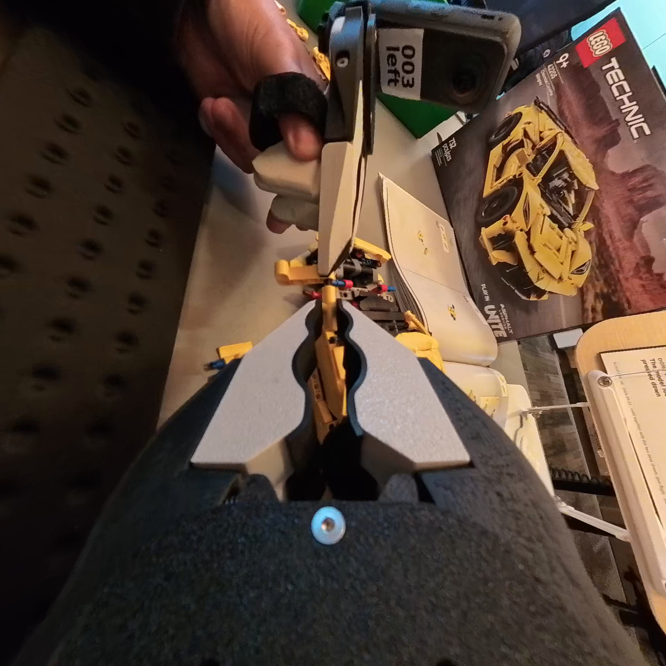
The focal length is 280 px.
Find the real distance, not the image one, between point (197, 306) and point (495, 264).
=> About 45.5 cm.
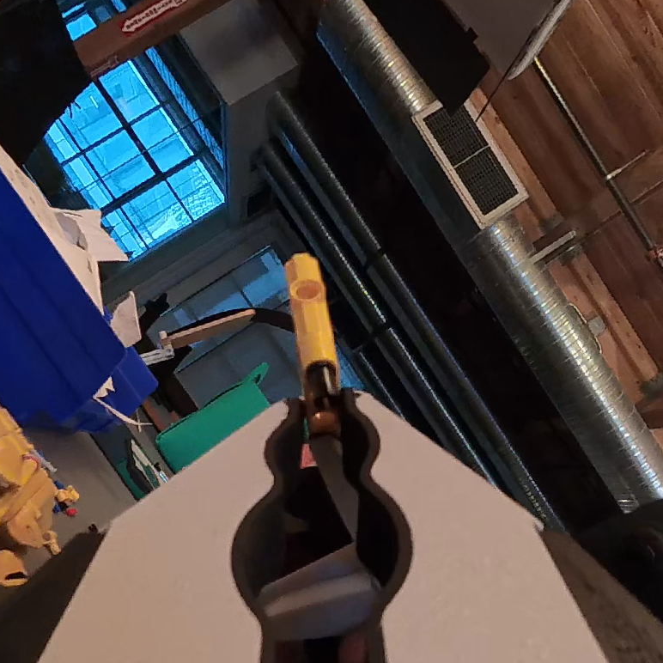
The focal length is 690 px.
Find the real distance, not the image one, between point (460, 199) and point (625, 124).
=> About 91.5 cm.
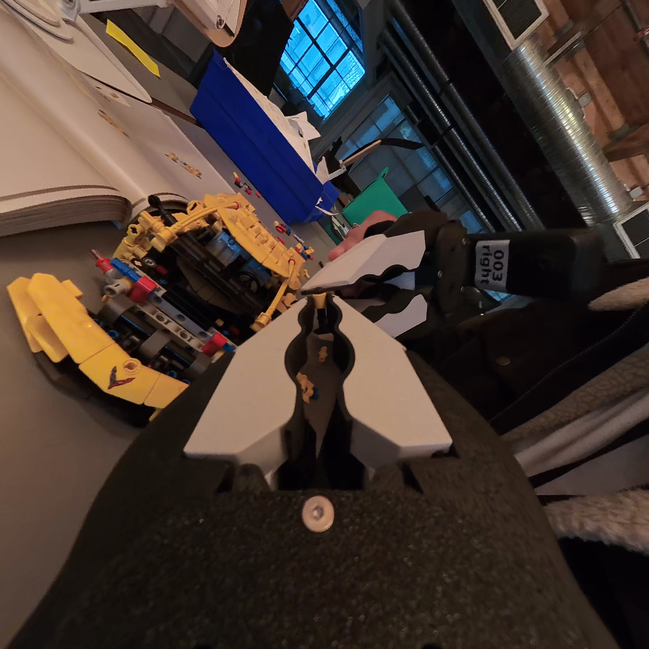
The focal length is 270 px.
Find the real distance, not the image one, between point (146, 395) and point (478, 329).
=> About 38.3 cm.
